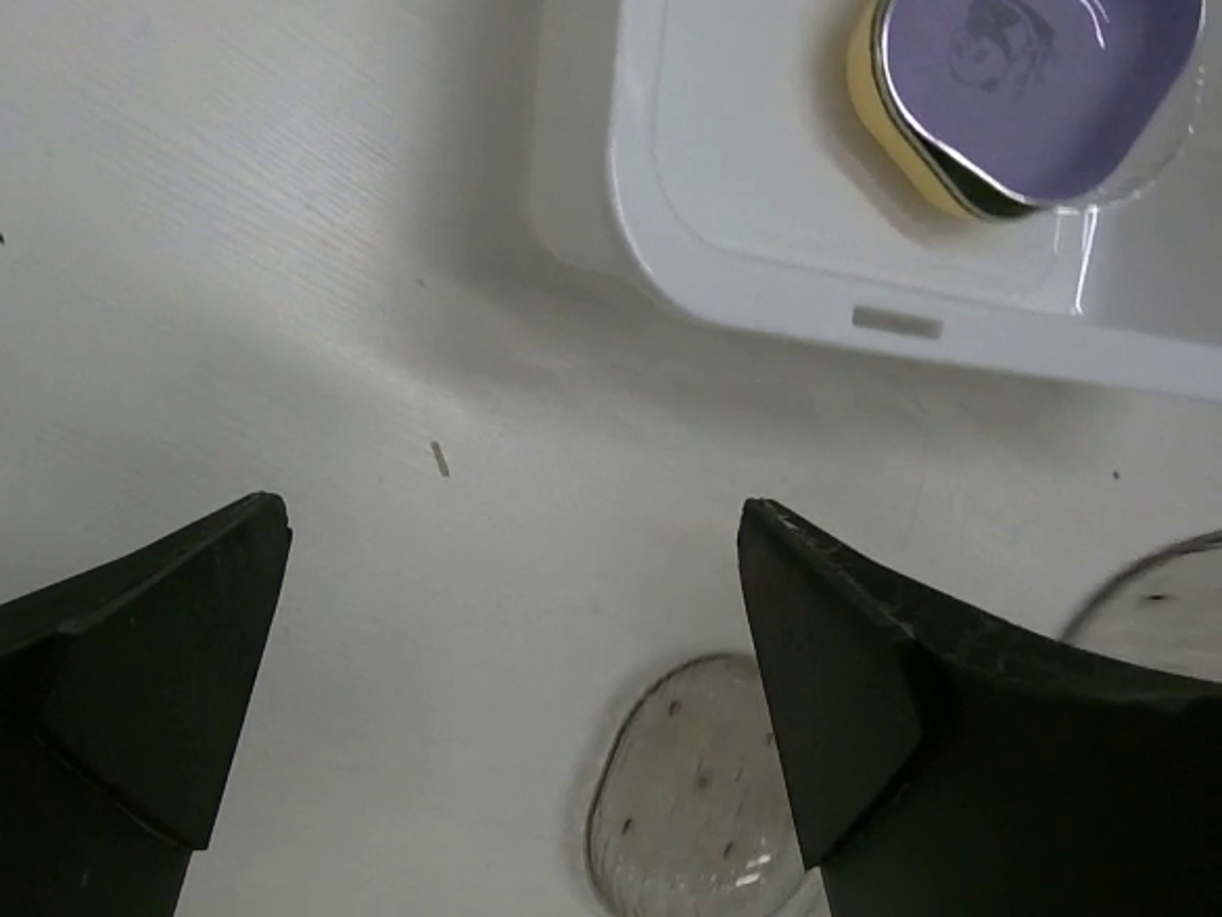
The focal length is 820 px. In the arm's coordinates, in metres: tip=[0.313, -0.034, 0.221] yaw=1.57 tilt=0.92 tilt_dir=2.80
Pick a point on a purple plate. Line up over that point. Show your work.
Purple plate: at (1039, 38)
Going straight down, the gripper lands at: (324, 447)
Error right in the image ≈ 0.327 m
Error up in the image ≈ 0.195 m
Image right, in the arm's axes = (cos(yaw), sin(yaw)) = (cos(1.57), sin(1.57)) = (0.001, 1.000)
Image up, in the arm's axes = (-sin(yaw), cos(yaw)) = (-1.000, 0.001)
Move = error right * image right + error up * image up = 0.327 * (0.001, 1.000) + 0.195 * (-1.000, 0.001) = (-0.195, 0.327) m
Target = tip + move = (0.313, -0.034) + (-0.195, 0.327) = (0.118, 0.293) m
Length of the move = sqrt((-0.195)^2 + 0.327^2) = 0.381 m
Lined up before moving (within 0.02 m)? 0.381 >= 0.02, so no
